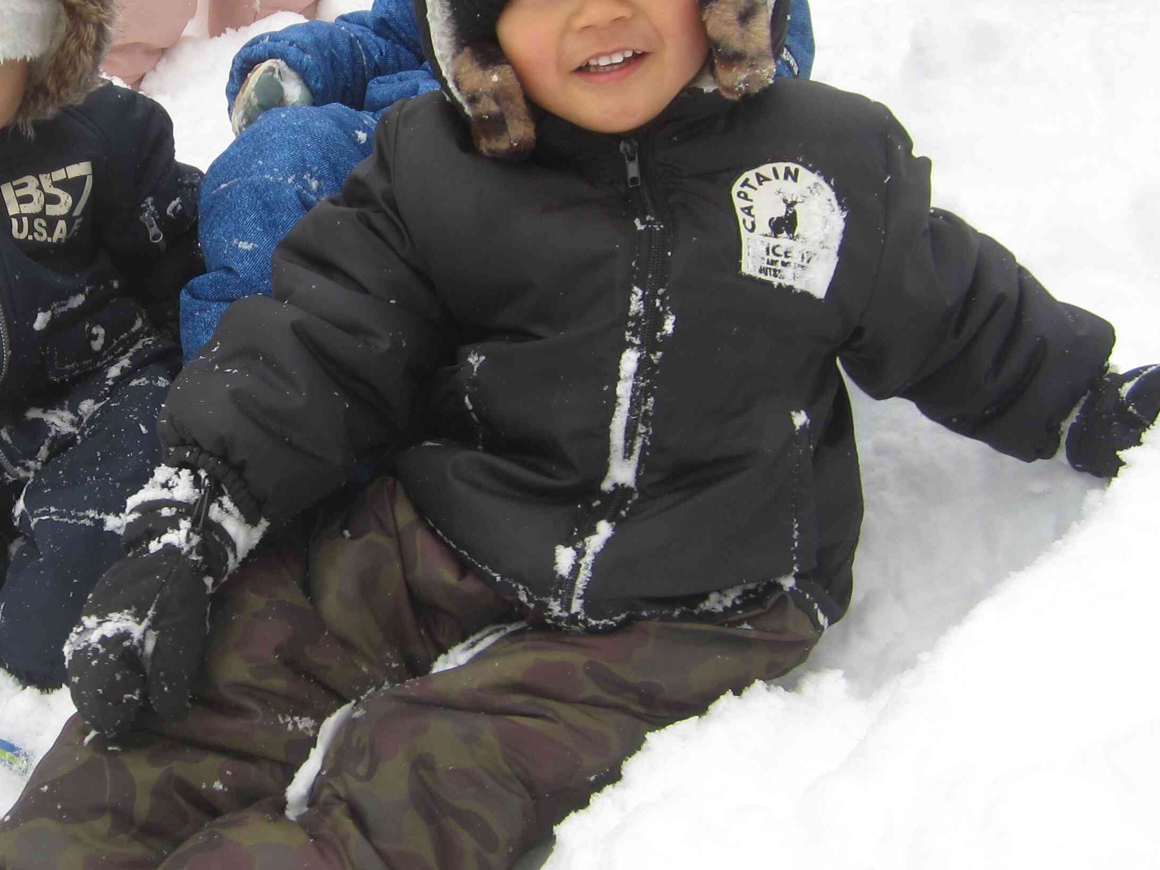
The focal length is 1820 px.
What's the real length of the black mitten located at (154, 610), longest dimension? [centimetres]
17.4 centimeters

4.3 centimeters of clearance, enough for the black mitten located at (154, 610)?
No

